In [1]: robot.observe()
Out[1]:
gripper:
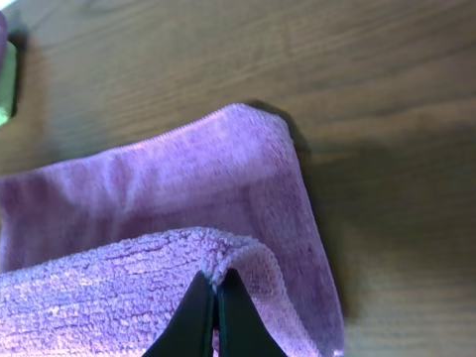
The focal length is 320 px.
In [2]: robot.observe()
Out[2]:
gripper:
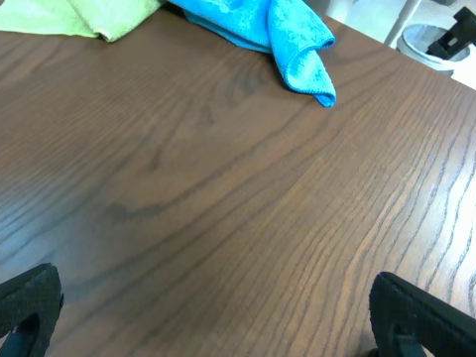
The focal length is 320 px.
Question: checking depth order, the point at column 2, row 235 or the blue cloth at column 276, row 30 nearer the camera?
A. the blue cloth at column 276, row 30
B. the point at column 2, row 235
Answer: B

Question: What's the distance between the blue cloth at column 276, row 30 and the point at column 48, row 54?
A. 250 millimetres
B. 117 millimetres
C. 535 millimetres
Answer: A

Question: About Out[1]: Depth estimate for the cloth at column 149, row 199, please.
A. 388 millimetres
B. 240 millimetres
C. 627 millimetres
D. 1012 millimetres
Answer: B

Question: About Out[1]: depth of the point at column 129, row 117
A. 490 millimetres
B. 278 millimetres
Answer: B

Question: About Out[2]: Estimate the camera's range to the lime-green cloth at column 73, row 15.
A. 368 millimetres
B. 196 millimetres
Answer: A

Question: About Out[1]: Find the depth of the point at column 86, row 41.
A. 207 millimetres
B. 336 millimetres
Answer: B

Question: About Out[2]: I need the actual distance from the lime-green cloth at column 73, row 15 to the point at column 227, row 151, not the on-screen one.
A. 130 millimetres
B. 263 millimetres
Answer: B

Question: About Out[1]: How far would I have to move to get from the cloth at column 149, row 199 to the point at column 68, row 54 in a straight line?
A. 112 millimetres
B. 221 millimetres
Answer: B

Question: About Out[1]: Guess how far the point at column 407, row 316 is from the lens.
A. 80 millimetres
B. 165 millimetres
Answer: B

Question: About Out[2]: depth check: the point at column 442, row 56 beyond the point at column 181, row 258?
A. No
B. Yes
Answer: B

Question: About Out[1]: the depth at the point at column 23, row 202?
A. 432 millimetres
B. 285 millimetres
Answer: B

